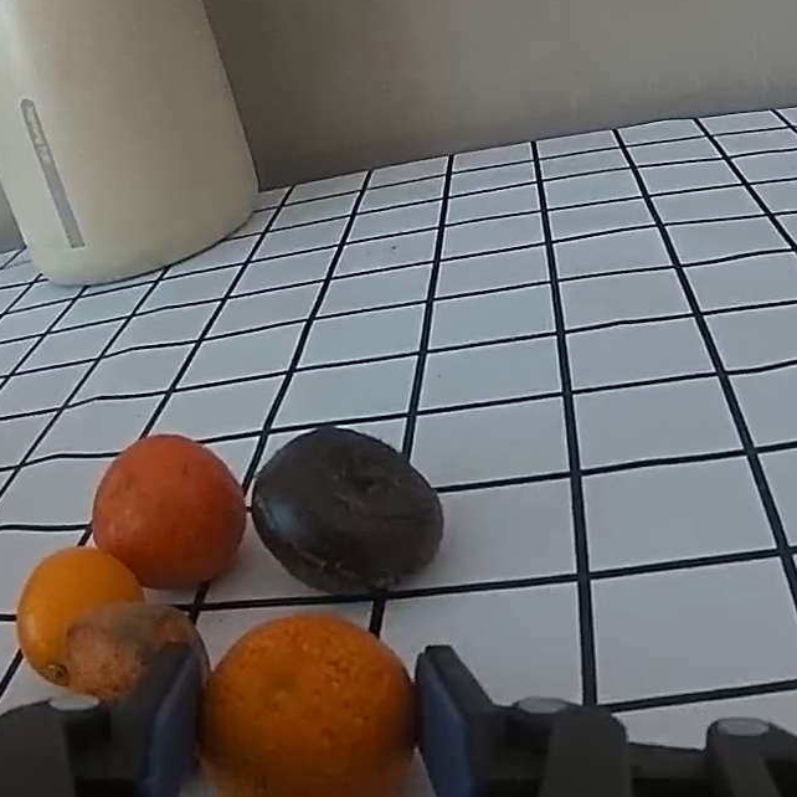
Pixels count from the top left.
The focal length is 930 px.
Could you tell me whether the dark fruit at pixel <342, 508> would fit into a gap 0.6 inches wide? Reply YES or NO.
NO
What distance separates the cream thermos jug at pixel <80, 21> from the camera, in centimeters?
Its depth is about 39.8 centimeters.
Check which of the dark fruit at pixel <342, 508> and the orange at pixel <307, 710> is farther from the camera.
The dark fruit.
